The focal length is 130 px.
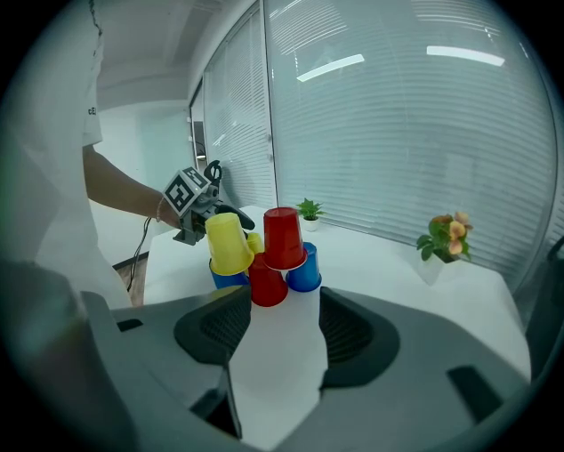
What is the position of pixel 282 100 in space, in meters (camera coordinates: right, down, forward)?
(0.000, -0.542, 0.458)

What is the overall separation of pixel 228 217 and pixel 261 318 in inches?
6.47

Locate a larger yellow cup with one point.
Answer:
[229, 243]

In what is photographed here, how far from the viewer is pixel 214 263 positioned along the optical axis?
0.185 meters

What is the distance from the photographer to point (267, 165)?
2.132 feet

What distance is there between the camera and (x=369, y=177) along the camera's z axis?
0.363 metres

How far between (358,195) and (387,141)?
0.624ft

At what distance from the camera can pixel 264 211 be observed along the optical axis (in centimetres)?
71.0

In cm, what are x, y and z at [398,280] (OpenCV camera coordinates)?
(24.1, 11.5, 21.8)

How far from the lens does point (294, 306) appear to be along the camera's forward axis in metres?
0.207

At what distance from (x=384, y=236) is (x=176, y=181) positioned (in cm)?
57.4

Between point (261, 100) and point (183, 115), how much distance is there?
2.062 metres

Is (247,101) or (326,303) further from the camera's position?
(247,101)

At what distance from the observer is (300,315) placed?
191mm

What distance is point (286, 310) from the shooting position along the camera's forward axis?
202 mm

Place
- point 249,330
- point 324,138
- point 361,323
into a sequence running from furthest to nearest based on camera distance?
point 324,138 → point 249,330 → point 361,323

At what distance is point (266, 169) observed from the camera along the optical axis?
26.09 inches

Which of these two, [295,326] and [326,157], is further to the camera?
[326,157]

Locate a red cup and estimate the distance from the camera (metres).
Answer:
(284, 237), 0.174 metres

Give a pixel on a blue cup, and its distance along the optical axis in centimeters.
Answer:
(228, 280), 20.4 centimeters
